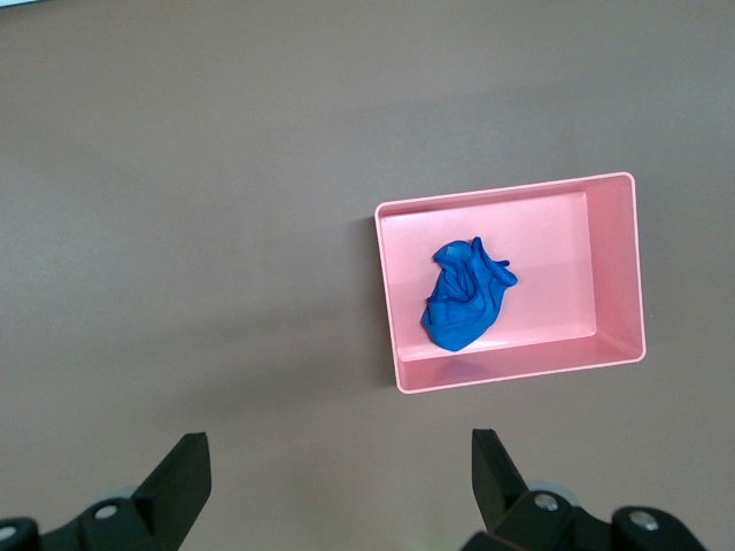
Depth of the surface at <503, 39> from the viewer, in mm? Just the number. 605
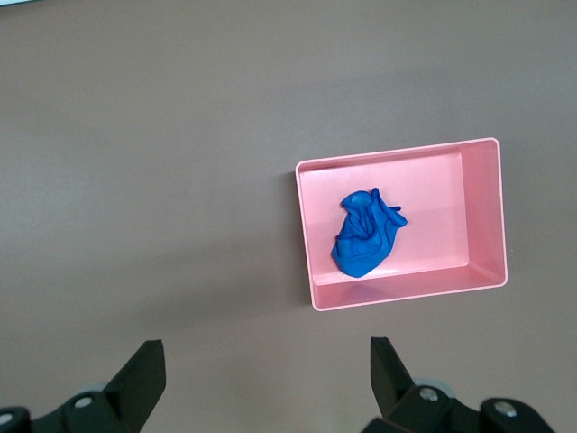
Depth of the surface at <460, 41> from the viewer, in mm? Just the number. 609
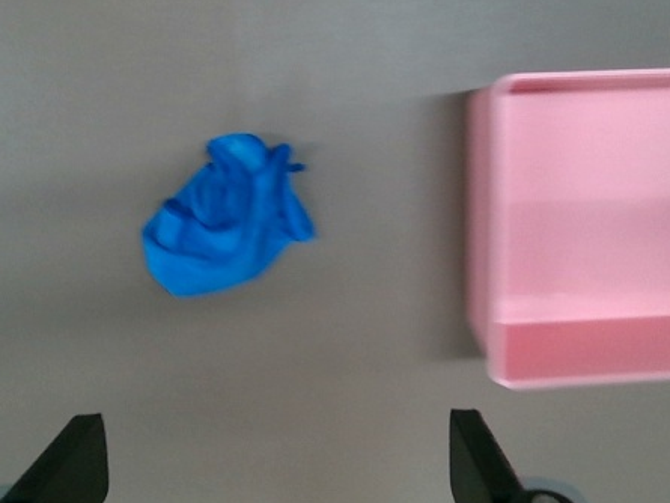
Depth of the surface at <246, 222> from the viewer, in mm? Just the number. 498
